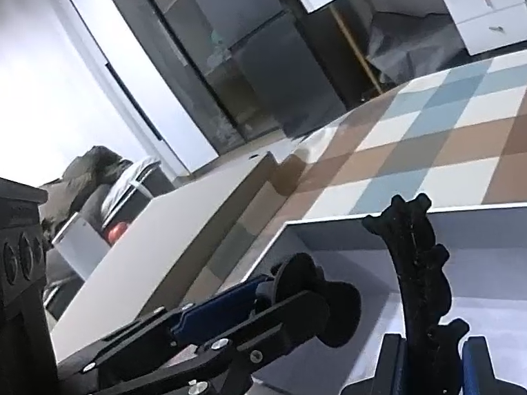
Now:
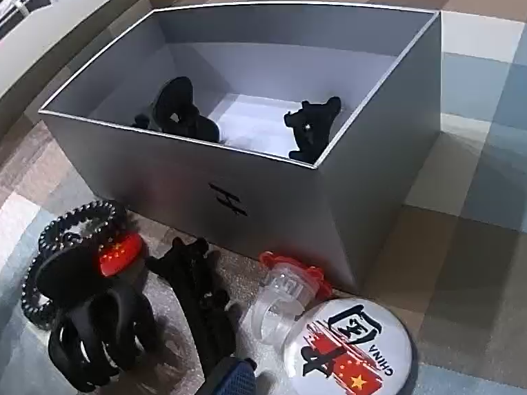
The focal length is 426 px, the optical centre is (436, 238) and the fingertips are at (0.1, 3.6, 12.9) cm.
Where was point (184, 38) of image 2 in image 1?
[331, 246]
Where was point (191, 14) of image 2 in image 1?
[334, 226]
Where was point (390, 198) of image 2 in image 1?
out of view
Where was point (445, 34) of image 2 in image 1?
out of view
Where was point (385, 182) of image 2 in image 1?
out of view
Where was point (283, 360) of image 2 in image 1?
out of view
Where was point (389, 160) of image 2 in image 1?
out of view
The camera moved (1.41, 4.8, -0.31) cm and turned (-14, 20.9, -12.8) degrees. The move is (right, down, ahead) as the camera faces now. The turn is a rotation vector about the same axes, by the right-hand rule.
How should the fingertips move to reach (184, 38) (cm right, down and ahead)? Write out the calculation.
Match in image 1: (331, 246)
Lens distortion: too large to triangulate
Estimated depth ≈ 19.9 cm
Right of the camera ≈ -14.9 cm
Down from the camera ≈ -11.8 cm
Offset = (right, down, depth) - fingertips = (-14.9, -11.8, 19.9) - (0.1, 3.6, 12.9) = (-15.0, -15.4, 7.0) cm
Would the fingertips close on that exact spot? no
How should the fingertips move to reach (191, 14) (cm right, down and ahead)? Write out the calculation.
Match in image 1: (334, 226)
Lens distortion: too large to triangulate
Estimated depth ≈ 18.5 cm
Right of the camera ≈ -13.7 cm
Down from the camera ≈ -12.5 cm
Offset = (right, down, depth) - fingertips = (-13.7, -12.5, 18.5) - (0.1, 3.6, 12.9) = (-13.8, -16.1, 5.6) cm
Would the fingertips close on that exact spot? no
